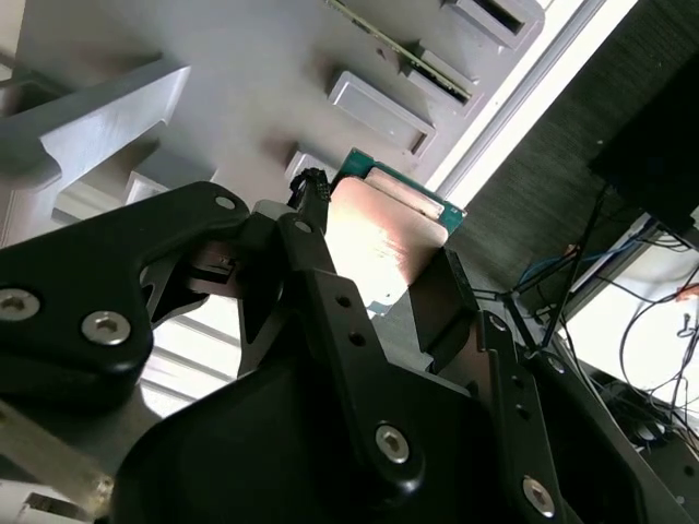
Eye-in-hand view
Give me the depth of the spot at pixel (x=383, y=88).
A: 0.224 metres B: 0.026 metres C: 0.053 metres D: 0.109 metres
A
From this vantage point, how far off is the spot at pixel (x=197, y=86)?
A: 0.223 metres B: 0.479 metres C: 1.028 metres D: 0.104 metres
A
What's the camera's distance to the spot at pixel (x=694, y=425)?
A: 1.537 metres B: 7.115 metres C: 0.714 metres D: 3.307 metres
A
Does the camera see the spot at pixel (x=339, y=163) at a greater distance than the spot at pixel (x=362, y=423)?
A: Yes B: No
A
